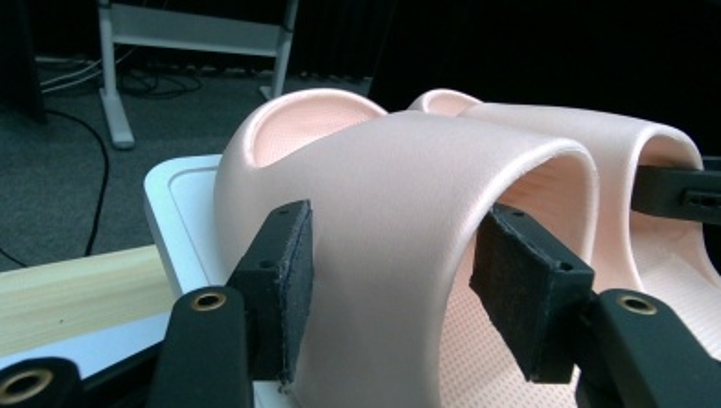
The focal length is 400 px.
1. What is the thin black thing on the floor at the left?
A cable
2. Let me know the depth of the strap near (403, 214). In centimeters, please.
approx. 8.5 cm
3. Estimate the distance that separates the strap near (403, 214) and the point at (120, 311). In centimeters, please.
approx. 32.1 cm
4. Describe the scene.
Two pale pink slip-on slippers sit side by side on a white tray, with black gripper jaws around the nearer one and another black gripper part at the right. Behind them are a grey carpeted floor, some cables and a white metal stand.
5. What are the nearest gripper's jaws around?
A pale pink slipper
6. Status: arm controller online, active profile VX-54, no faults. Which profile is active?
The active profile is VX-54.
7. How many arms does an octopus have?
Eight
